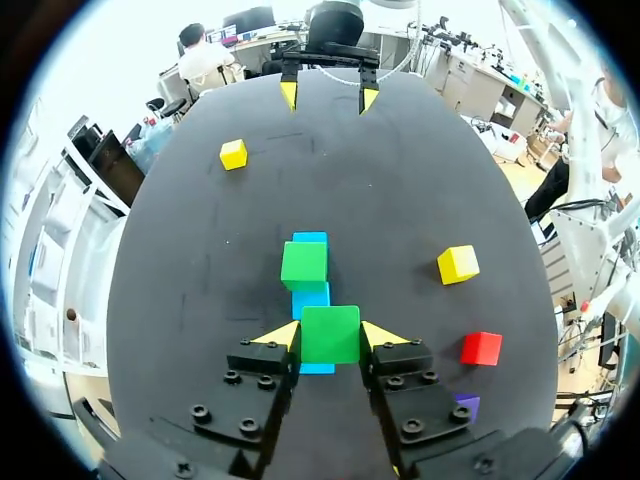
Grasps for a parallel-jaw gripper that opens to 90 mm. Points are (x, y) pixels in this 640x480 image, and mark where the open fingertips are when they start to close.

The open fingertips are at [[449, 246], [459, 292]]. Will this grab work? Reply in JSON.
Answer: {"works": true}

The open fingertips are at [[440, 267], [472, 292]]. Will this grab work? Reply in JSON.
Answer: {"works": false, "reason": "finger_hits_object"}

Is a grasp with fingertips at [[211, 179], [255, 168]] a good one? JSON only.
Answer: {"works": false, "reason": "misses"}

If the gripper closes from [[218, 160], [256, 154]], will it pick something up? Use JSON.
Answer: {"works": true}

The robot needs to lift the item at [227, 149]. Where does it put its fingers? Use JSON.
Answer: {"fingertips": [[220, 163], [253, 154]]}

